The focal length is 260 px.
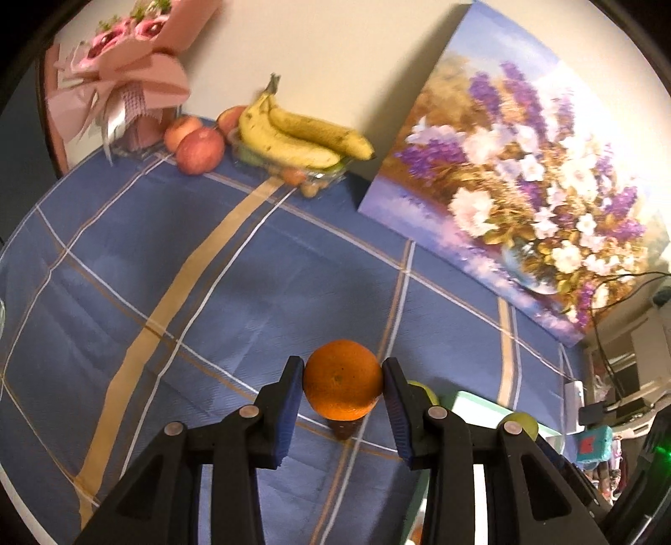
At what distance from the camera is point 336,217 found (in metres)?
0.35

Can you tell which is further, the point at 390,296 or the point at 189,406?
the point at 390,296

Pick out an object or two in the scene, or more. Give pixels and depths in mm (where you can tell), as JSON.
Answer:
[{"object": "leaning flower painting", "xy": [524, 176], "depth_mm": 261}, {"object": "pink bouquet", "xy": [122, 76]}, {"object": "brown fruit", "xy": [346, 428], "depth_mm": 205}]

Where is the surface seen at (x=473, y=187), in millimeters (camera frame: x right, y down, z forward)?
(185, -148, 300)

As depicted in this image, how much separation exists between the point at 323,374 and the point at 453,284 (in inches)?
12.76

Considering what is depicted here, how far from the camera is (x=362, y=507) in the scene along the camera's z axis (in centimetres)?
18.6

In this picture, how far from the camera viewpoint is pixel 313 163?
31.7 centimetres

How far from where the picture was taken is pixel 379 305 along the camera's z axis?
0.985ft

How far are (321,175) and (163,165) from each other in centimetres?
26.1

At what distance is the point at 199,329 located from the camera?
0.22 m

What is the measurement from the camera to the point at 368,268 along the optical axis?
0.32 m

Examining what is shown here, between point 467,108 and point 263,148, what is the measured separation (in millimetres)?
276

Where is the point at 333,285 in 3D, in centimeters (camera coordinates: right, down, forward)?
(-0.7, -1.1, 29.3)

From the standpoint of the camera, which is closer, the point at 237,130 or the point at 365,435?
the point at 365,435

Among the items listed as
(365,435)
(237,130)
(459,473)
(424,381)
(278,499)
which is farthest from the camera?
(237,130)

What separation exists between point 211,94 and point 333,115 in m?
0.26

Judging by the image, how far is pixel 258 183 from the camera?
13.40 inches

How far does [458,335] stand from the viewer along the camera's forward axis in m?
0.32
